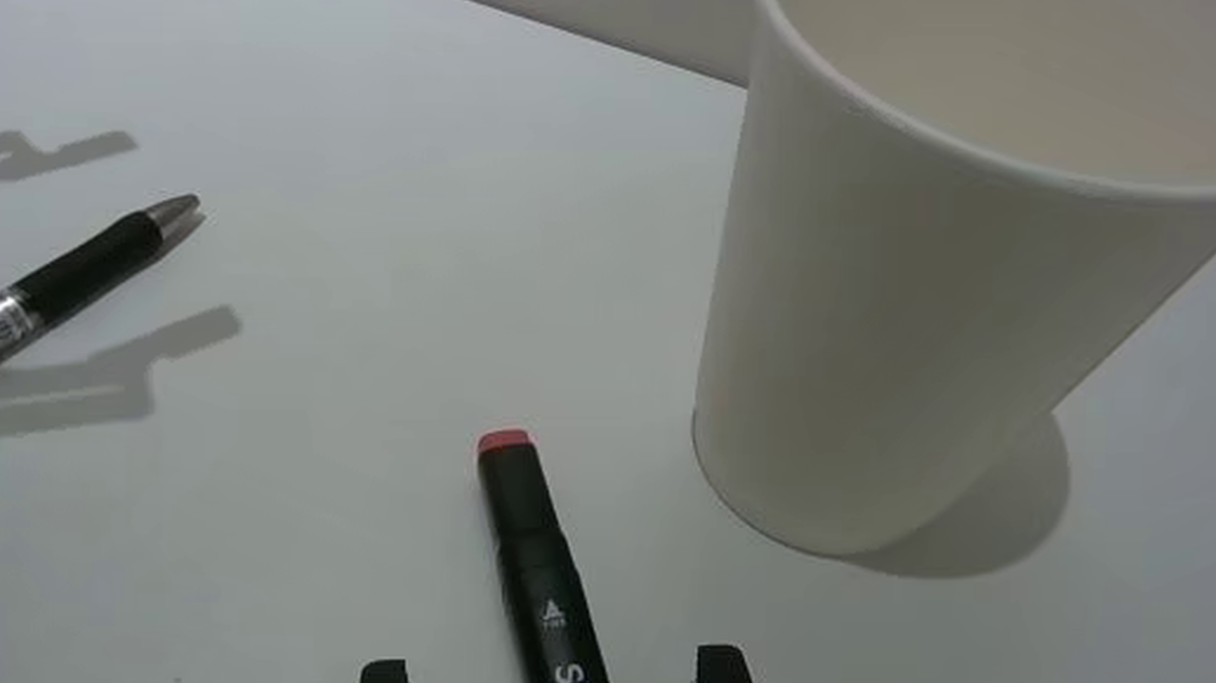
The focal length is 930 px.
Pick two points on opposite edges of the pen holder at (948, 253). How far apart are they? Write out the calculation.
True span ~ 7.2 cm
Opposite edges: (730, 200), (1201, 267)
Apparent span = sqrt((1201 - 730)**2 + (267 - 200)**2) = 476 px
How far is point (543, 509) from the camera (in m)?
0.20
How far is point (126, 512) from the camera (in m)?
0.21
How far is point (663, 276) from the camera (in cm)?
27.1
